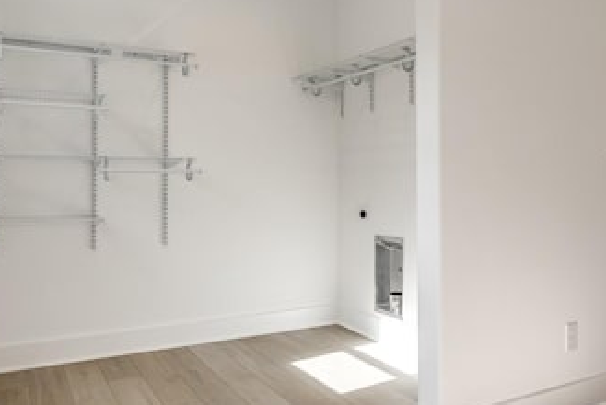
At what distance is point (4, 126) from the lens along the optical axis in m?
2.31

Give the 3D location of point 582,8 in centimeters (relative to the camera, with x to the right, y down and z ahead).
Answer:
(129, -94, 250)

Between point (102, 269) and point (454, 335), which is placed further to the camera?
point (102, 269)

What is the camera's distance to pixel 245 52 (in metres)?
3.17

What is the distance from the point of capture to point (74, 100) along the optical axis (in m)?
2.51

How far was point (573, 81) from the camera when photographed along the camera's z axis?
2469mm

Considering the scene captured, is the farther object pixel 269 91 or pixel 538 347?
pixel 269 91

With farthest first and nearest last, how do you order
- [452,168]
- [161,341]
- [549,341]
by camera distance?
[161,341], [549,341], [452,168]

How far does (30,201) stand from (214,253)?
1.20 metres

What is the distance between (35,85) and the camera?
2391mm

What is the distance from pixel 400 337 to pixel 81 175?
7.11ft

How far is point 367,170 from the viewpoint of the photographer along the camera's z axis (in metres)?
3.38

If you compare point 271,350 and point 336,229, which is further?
point 336,229

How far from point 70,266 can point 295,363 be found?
56.2 inches

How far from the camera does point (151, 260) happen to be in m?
2.83

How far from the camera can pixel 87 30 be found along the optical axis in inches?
100

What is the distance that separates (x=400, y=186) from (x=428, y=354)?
130 centimetres

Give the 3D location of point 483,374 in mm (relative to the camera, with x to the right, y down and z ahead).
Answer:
(695, 691, 2143)

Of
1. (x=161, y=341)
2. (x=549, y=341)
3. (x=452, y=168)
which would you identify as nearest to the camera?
(x=452, y=168)

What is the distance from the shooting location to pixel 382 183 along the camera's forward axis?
3271 millimetres

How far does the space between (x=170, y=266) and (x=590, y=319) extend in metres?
2.19

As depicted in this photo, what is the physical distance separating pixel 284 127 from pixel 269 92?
0.27 m

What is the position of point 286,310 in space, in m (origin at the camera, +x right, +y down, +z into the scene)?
(-0.16, 0.75, 3.41)
